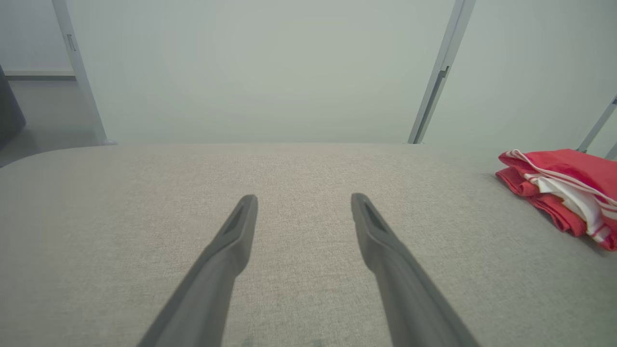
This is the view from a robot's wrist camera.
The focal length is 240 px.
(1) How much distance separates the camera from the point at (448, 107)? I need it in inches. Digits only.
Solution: 31.3
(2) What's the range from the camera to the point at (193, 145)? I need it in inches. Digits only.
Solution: 15.6
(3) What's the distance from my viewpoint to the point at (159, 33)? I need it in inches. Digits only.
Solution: 19.7
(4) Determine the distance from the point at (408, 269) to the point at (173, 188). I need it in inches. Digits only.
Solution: 11.2
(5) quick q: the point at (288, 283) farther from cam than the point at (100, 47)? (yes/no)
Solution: No
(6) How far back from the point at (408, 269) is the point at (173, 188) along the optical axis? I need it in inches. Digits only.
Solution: 8.5
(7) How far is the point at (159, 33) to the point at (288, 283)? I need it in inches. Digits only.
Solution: 22.7
